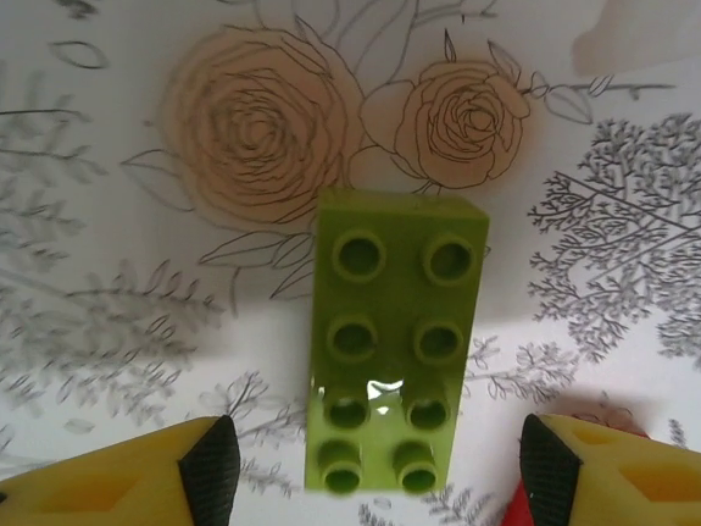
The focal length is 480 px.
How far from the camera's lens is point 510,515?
132mm

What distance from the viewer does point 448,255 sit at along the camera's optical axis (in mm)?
86

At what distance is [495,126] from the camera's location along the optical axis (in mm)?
98

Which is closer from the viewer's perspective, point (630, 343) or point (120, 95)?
point (120, 95)

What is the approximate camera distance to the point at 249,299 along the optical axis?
0.109m

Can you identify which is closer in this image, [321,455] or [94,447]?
[321,455]

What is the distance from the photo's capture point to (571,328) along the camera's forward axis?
11.5cm

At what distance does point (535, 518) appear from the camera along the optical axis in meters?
0.086

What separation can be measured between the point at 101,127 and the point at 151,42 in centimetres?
1.9

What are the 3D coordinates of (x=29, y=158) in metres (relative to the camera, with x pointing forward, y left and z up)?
(0.097, 0.064, 0.021)

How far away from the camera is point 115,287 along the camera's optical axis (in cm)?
10.6

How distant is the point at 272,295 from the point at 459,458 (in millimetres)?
67

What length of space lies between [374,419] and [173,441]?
0.038 metres

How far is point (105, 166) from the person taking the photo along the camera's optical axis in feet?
0.321

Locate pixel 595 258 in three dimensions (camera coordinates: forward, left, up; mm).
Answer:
(109, -58, 1)

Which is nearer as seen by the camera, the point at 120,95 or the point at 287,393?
the point at 120,95

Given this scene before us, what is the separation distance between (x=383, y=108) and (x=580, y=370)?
82 millimetres

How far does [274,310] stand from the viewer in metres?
0.110

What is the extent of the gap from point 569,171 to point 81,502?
0.108 m

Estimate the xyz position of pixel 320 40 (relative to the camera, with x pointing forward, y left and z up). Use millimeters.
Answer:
(92, 6, 43)

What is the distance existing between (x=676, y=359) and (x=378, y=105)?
0.100 m
